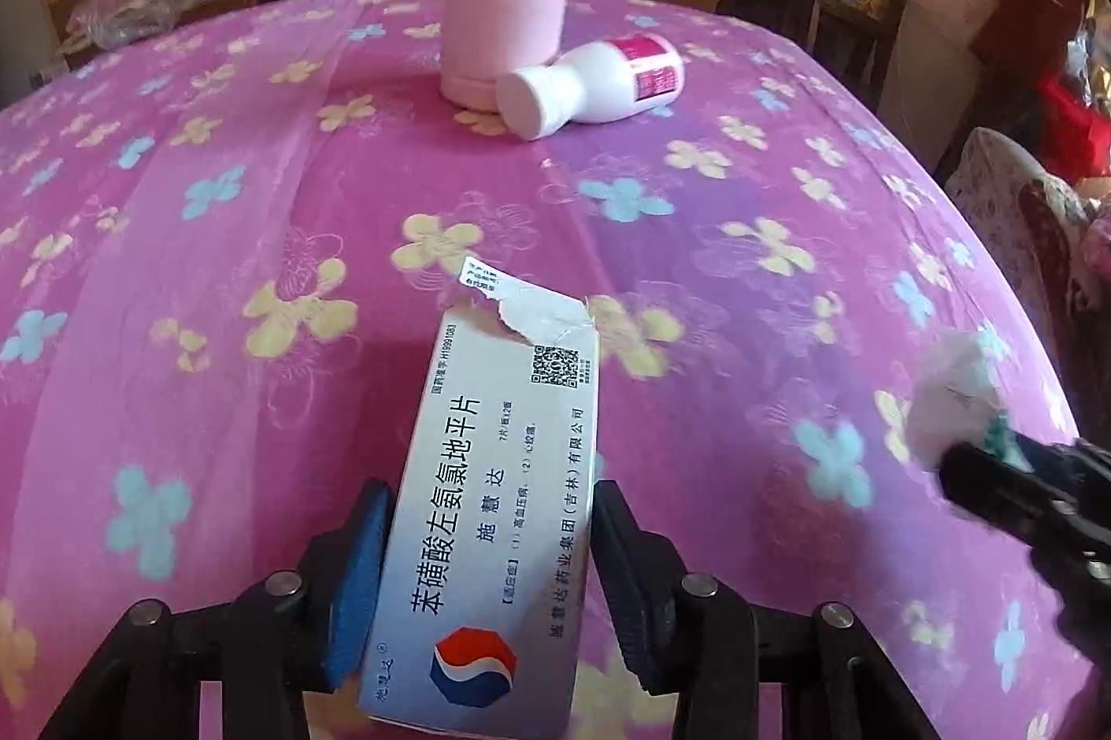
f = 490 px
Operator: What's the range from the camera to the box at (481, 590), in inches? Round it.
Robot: Somewhere near 4 in.
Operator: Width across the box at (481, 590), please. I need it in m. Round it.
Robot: Roughly 0.04 m.
